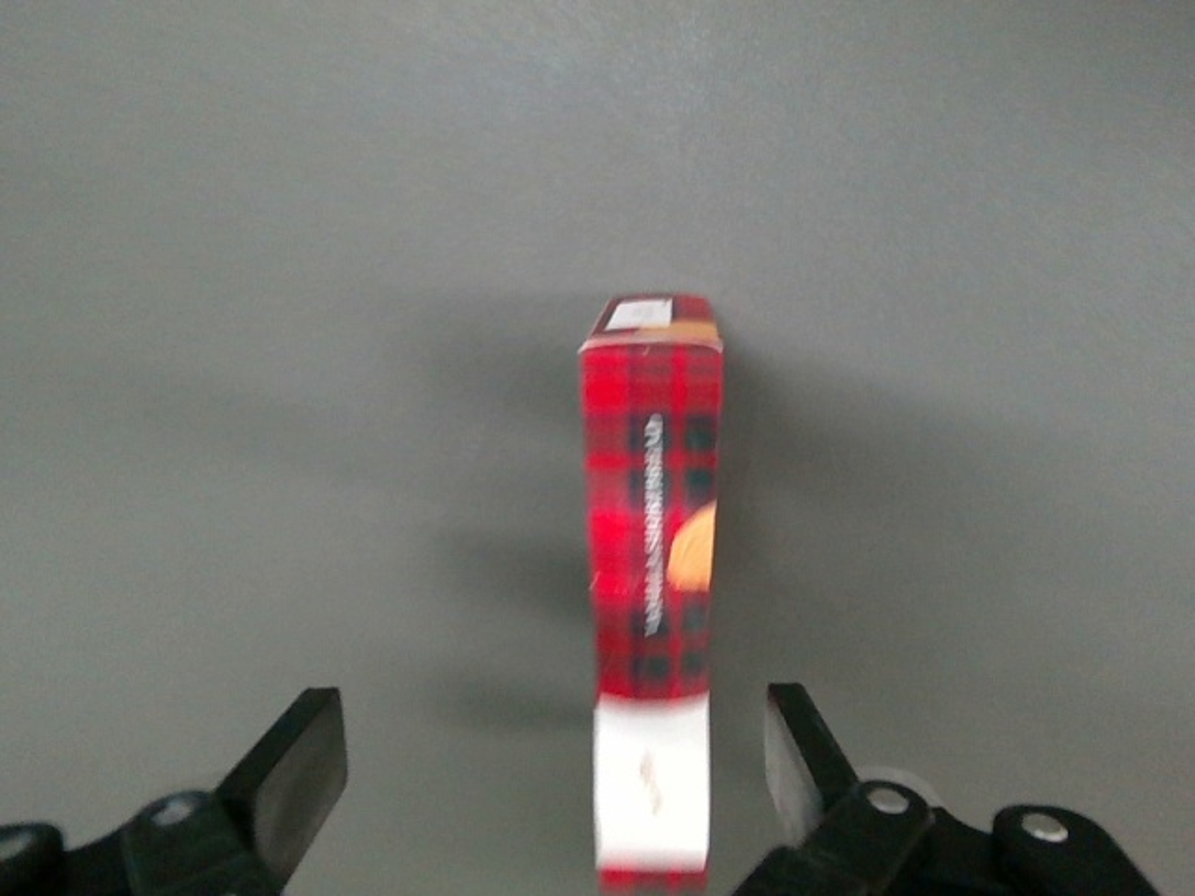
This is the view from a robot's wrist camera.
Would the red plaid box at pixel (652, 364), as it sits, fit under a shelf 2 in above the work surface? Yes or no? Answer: no
